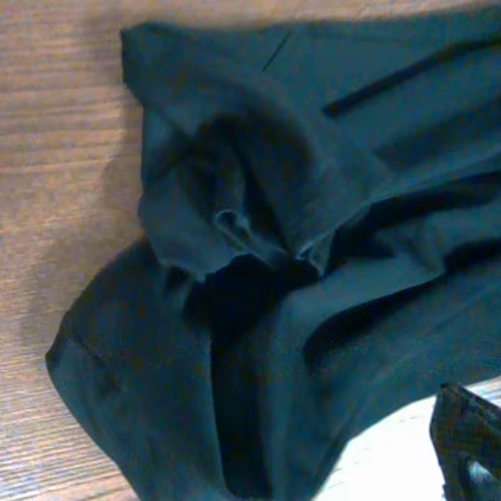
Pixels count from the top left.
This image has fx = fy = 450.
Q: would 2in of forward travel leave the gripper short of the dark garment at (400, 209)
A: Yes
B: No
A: A
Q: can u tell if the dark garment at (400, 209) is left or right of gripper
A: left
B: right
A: B
